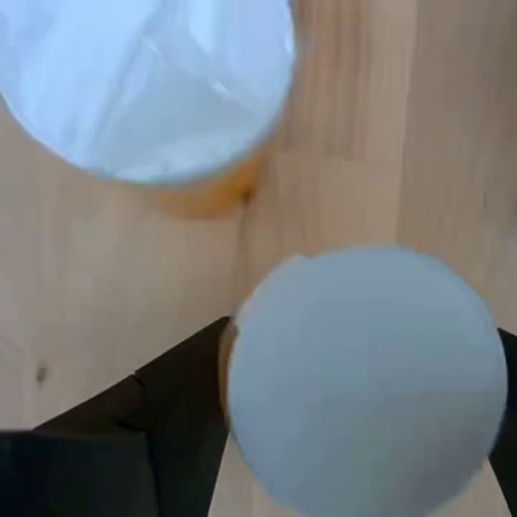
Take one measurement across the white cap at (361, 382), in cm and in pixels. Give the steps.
Actual span ≈ 4.5 cm
Edges: (229, 382), (506, 382)
Span in the image = 506 - 229 = 277 px
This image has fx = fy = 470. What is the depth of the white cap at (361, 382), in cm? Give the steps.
Depth = focal length * actual span / span in the image = 470 * 4.5 / 277 = 7.6 cm
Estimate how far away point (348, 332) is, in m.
0.074
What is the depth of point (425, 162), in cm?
14.9
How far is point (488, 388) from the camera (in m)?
0.075
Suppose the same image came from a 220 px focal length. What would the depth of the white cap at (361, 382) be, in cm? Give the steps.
Depth = focal length * actual span / span in the image = 220 * 4.5 / 277 = 3.6 cm
